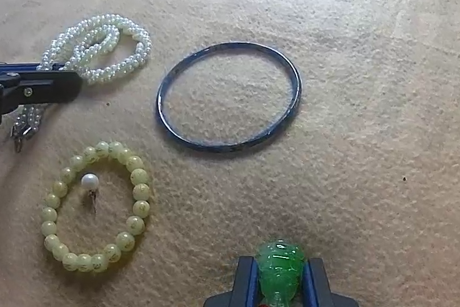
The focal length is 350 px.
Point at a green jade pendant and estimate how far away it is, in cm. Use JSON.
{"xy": [280, 272], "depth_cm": 12.0}
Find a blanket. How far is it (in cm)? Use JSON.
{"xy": [385, 35], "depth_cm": 17.5}
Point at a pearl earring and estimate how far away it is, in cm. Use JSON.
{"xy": [90, 184], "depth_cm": 14.4}
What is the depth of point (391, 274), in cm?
11.9
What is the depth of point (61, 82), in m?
0.17
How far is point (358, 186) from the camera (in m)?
0.14
